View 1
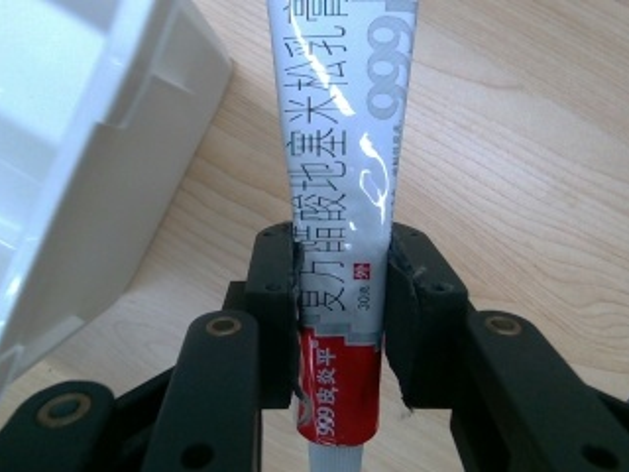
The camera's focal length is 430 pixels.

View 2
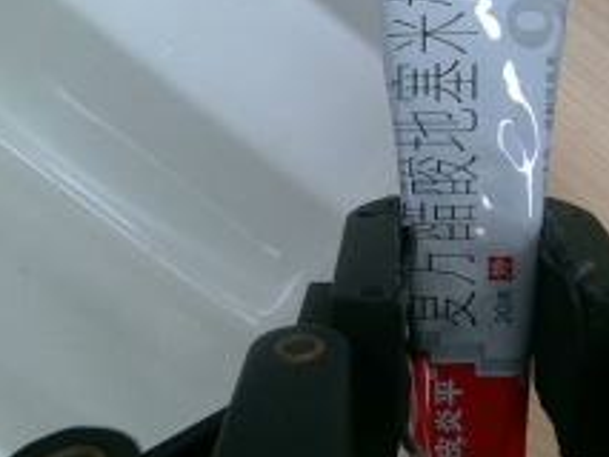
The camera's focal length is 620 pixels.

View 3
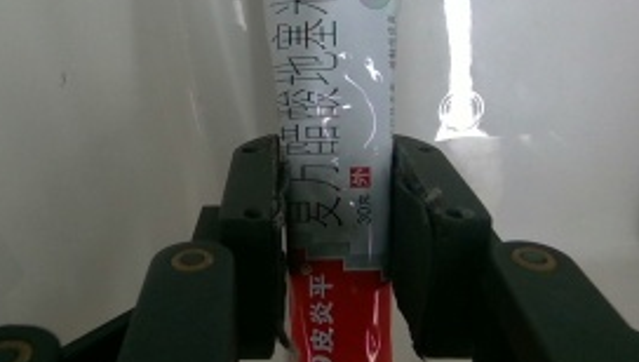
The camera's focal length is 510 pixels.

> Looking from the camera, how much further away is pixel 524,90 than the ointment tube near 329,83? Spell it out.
fifty-nine millimetres
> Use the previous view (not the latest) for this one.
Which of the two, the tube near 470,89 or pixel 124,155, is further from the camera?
pixel 124,155
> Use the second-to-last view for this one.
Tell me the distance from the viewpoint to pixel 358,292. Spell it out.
seventy-seven millimetres
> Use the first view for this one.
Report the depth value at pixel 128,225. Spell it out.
one hundred eighty millimetres
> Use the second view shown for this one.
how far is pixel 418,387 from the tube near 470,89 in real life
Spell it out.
forty-six millimetres
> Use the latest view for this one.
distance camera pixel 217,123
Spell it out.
one hundred forty-eight millimetres
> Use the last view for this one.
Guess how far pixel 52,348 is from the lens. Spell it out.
fifty-nine millimetres
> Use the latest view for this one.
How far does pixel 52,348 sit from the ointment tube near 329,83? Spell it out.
fifty-six millimetres
